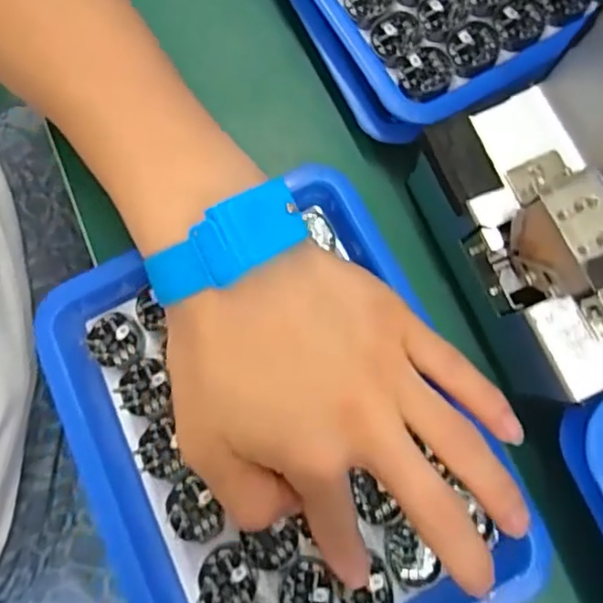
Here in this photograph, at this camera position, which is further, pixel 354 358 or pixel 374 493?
pixel 374 493

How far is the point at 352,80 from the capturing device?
31.0 centimetres

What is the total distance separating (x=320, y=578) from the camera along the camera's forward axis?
30.2 centimetres

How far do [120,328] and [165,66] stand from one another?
0.14 m

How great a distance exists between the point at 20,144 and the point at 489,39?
1.246 ft

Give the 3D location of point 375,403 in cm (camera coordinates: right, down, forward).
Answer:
(2.8, 3.6, 24.2)

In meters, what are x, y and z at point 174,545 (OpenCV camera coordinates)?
(-0.061, 0.111, 0.314)

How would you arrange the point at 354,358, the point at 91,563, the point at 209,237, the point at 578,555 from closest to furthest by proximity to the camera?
1. the point at 209,237
2. the point at 354,358
3. the point at 578,555
4. the point at 91,563

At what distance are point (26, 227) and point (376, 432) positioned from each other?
0.33 meters

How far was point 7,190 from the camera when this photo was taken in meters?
0.45

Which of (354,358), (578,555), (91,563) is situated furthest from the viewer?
(91,563)

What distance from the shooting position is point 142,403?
1.015 feet

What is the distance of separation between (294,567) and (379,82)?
232mm

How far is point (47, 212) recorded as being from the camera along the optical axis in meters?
0.48

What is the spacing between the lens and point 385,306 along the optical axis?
0.25m

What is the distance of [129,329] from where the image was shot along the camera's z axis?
314 mm

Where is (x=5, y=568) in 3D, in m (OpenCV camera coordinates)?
(-0.197, 0.170, 0.445)

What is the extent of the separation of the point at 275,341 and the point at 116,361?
11.7 centimetres

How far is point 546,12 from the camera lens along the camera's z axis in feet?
0.95

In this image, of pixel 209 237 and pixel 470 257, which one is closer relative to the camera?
pixel 209 237

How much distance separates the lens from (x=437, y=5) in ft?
0.97

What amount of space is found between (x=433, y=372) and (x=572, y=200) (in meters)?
0.09

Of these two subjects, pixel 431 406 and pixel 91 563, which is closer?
pixel 431 406
